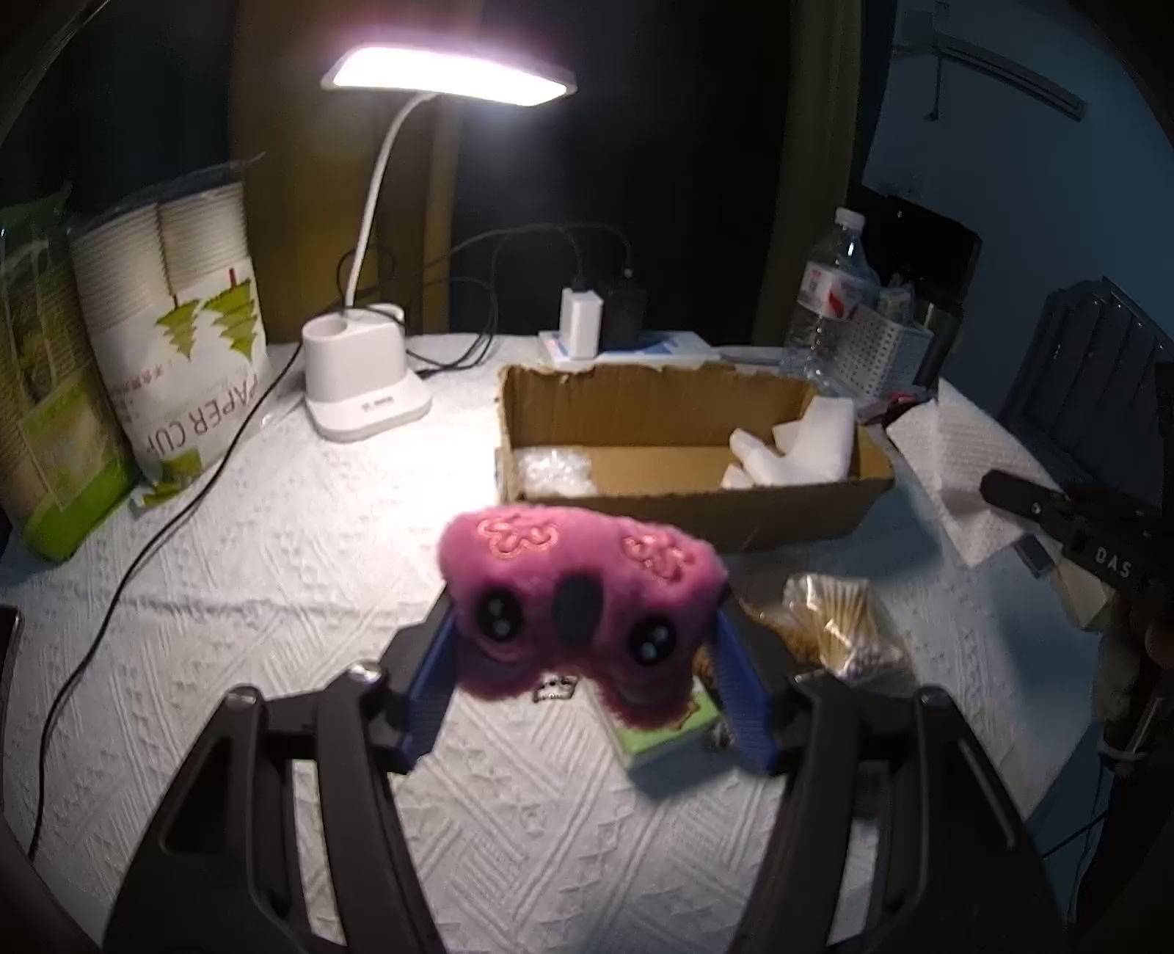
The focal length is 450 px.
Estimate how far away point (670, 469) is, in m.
0.34
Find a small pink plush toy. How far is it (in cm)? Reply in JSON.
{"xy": [613, 601], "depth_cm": 9.5}
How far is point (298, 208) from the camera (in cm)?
33.9
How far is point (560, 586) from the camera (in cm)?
9.7
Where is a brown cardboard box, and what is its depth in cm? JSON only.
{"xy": [654, 428], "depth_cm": 34.3}
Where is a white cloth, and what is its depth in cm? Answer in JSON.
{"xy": [303, 561], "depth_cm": 22.5}
